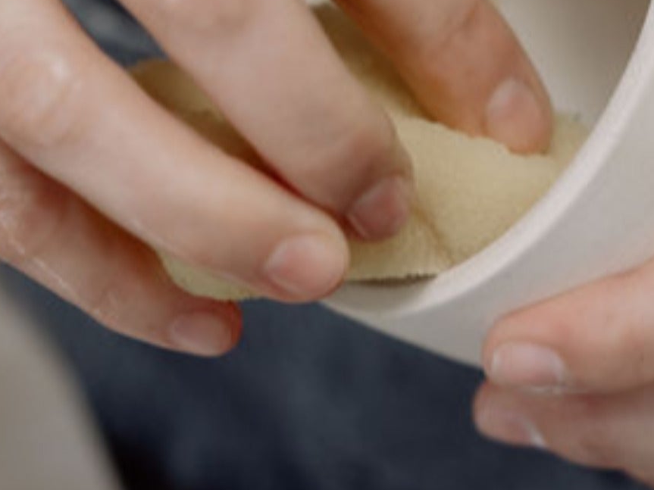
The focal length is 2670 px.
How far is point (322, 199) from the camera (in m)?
0.382
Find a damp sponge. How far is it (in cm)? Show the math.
Pixel: (439, 170)
Edges: (133, 76), (541, 194)
Size in the image = sqrt((541 - 133)**2 + (194 - 76)**2) = 425 px
Real size ~ 6.4 cm
Distance from the camera = focal length * real size / size in the image = 2670 * 6.4 / 425 = 40.2 cm
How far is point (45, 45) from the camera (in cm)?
36.3
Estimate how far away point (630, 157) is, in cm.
38.4
